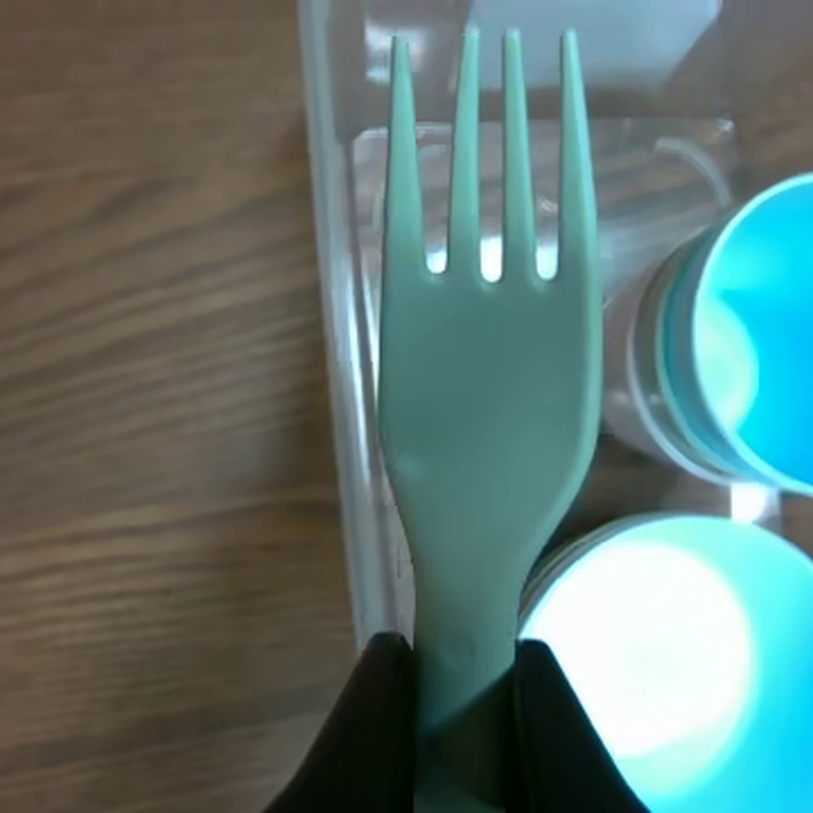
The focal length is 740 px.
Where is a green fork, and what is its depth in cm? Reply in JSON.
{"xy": [486, 335], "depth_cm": 8.9}
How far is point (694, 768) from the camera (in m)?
0.264
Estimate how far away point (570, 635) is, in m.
0.258
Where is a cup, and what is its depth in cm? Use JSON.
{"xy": [687, 613], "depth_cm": 26.8}
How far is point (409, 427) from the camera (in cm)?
8.9
